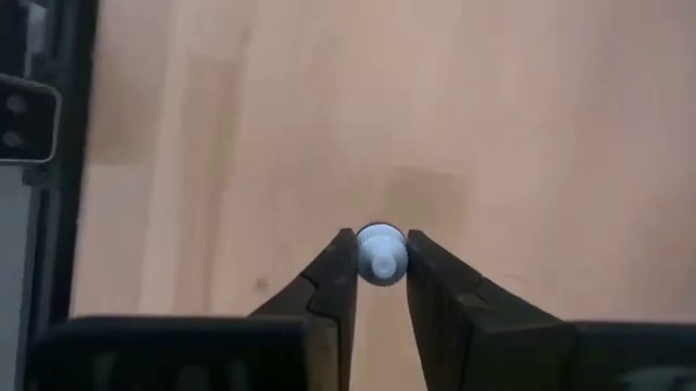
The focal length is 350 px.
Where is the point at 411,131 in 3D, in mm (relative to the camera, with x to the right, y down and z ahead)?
(36, -37, 200)

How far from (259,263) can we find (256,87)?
105 mm

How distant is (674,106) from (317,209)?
0.205 m

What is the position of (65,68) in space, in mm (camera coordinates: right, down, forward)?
(-158, -72, 196)

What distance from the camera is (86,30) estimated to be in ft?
0.662

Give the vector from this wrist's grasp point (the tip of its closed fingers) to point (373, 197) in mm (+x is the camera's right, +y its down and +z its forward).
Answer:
(4, -18, 96)

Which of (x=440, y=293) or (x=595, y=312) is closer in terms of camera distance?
(x=440, y=293)

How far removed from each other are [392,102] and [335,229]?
0.080 m

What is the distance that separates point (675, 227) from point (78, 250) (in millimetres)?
353

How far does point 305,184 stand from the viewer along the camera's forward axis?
0.679ft

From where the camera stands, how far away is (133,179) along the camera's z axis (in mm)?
212

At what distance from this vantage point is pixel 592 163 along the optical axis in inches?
7.68

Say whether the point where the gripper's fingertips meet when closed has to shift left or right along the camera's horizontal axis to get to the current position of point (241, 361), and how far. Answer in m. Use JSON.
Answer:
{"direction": "left", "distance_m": 0.021}

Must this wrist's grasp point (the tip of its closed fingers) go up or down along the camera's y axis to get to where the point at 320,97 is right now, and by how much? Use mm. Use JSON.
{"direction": "up", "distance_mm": 75}

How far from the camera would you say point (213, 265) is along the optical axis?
8.58 inches

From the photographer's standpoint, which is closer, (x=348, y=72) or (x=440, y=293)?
(x=440, y=293)

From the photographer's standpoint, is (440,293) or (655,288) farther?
(655,288)

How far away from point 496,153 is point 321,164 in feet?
0.326

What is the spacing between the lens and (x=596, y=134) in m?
0.194

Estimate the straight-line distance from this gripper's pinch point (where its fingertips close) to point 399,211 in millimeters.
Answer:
98

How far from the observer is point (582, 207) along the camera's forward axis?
0.648ft

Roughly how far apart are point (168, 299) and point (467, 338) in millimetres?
213

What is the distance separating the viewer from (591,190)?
19.6 cm

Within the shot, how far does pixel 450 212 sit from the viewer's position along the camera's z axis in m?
0.203

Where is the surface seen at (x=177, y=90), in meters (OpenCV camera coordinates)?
(-0.100, -0.062, 0.206)
